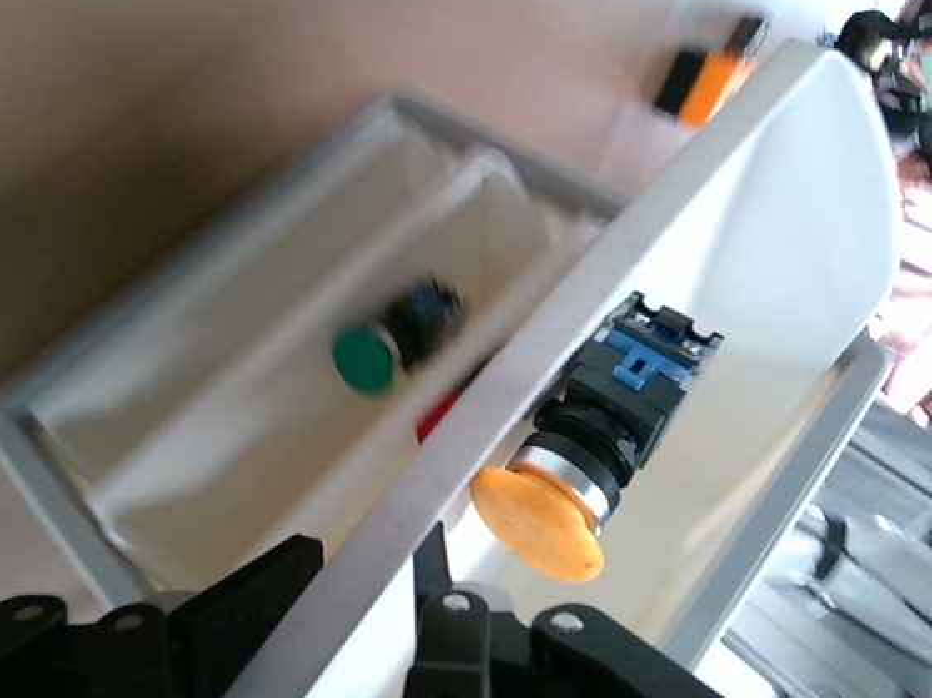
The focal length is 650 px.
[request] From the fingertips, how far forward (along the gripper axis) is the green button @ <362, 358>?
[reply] About 16.2 cm
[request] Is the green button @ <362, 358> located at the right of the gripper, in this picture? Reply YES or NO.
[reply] NO
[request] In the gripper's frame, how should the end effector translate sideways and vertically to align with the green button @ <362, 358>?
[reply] Left: 1.1 cm / up: 2.3 cm
